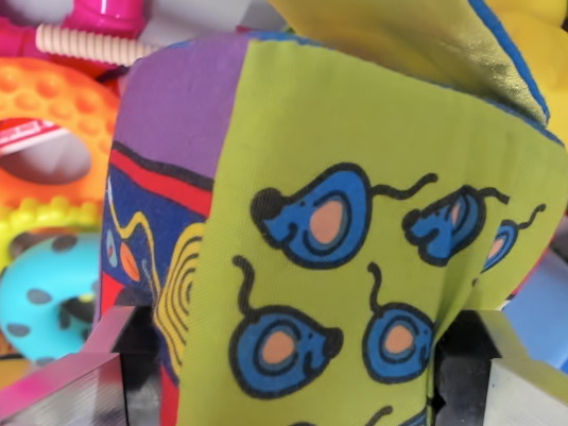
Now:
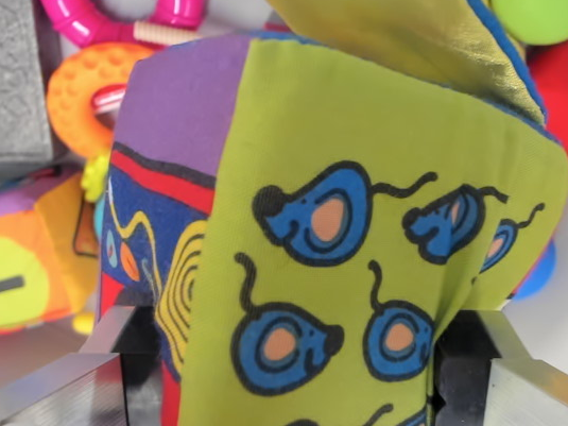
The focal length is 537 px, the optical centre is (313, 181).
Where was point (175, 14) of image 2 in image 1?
[102, 14]
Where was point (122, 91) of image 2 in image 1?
[32, 123]
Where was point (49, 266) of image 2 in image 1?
out of view
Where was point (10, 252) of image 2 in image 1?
out of view
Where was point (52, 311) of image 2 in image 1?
out of view
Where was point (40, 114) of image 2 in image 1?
out of view
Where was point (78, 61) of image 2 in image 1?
out of view
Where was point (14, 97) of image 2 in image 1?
out of view
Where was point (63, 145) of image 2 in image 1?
out of view
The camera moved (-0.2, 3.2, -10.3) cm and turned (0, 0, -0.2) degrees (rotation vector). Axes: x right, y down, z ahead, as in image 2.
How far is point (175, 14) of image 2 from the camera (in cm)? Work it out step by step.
Match in image 1: (102, 14)
Lens distortion: small
Corrected for the turn = (102, 14) rotated by (0, 0, 0.2) degrees = (103, 13)
Shift in x = 103 − 175 = -72 px
Pixels from centre = 103 − 313 = -210 px
Depth = (focal length × move right − pixels from centre × move ahead) ÷ shift = (537 × (-0.2) − (-210) × (-10.3)) ÷ (-72) = (-107.4 − 2163) ÷ (-72) = -2270.4 ÷ (-72) = 31.5 cm
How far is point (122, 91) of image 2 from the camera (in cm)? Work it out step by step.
Match in image 1: (32, 123)
Lens distortion: small
Corrected for the turn = (32, 123) rotated by (0, 0, 0.2) degrees = (32, 122)
Shift in x = 32 − 122 = -90 px
Pixels from centre = 32 − 313 = -281 px
Depth = (focal length × move right − pixels from centre × move ahead) ÷ shift = (537 × (-0.2) − (-281) × (-10.3)) ÷ (-90) = (-107.4 − 2894.3) ÷ (-90) = -3001.7 ÷ (-90) = 33.4 cm
